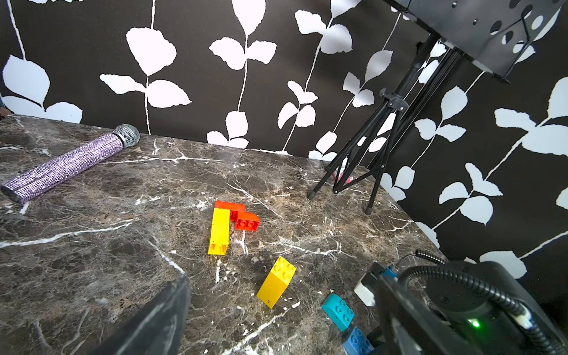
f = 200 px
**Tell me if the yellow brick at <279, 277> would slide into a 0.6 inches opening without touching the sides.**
no

